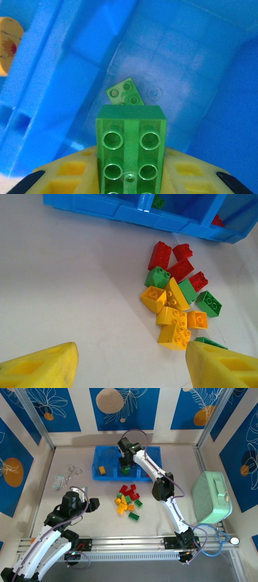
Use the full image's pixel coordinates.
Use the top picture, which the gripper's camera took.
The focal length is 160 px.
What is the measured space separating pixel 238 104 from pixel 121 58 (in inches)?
5.00

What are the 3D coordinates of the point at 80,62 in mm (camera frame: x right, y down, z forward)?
(-33, -24, 108)

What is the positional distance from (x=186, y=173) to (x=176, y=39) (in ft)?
0.50

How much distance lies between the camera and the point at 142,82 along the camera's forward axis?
7.37 inches

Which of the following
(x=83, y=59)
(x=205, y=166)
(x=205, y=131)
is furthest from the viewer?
(x=205, y=131)

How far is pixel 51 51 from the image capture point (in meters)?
0.08

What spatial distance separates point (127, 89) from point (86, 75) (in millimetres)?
56

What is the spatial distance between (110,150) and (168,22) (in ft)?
0.54

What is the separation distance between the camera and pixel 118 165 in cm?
7.2

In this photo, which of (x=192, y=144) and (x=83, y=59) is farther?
(x=192, y=144)

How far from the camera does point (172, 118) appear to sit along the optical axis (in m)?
0.19

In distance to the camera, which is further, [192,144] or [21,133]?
[192,144]

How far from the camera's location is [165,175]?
0.07 m

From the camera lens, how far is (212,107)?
0.18m

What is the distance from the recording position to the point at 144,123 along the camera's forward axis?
7.1 cm

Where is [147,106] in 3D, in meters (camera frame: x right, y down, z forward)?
(0.010, 0.005, 0.084)

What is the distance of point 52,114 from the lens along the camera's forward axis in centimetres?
10.2
